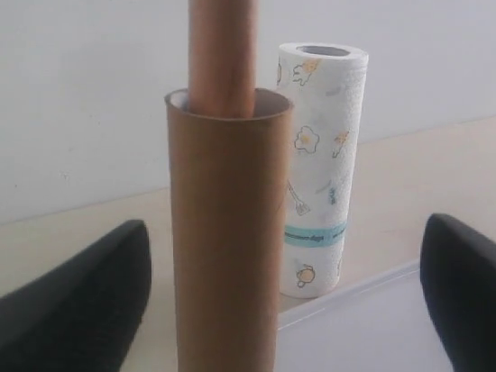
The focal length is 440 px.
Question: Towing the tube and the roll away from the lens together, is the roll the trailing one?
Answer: no

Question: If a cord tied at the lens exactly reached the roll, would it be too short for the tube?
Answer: no

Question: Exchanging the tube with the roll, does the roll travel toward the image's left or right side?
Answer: left

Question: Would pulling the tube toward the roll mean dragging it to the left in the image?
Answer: no

